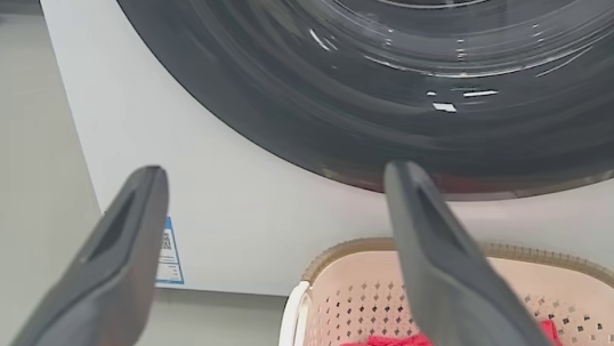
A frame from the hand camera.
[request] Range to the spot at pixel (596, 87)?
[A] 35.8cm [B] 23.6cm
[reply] A
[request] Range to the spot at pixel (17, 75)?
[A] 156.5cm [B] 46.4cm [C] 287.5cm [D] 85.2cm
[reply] D
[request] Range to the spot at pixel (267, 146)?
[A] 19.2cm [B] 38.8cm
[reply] B
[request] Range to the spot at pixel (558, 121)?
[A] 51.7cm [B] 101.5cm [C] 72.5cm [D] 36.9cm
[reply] D
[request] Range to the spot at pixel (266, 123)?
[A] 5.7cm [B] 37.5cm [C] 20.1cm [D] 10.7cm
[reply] B
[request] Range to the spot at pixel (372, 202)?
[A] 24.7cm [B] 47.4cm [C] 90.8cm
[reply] B
